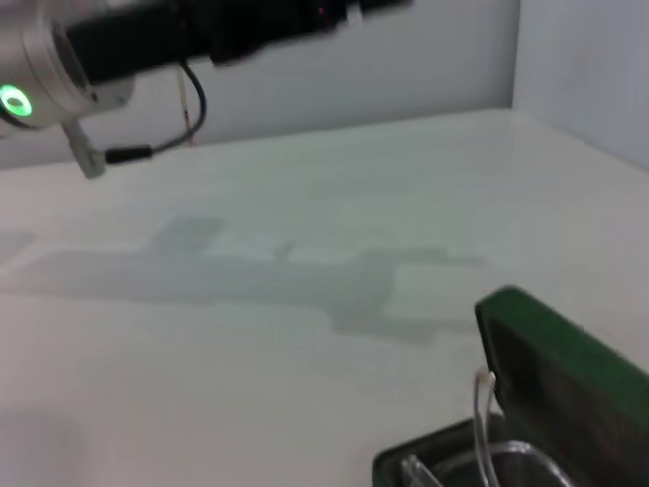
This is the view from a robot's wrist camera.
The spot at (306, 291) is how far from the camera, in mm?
Roughly 395 mm from the viewpoint.

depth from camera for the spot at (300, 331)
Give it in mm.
I'd say 356 mm.

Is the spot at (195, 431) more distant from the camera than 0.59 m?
No

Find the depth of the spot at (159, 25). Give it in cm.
That's 25.7 cm.

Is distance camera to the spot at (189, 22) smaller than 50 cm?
Yes

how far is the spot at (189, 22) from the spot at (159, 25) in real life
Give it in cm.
That's roughly 1.3 cm.

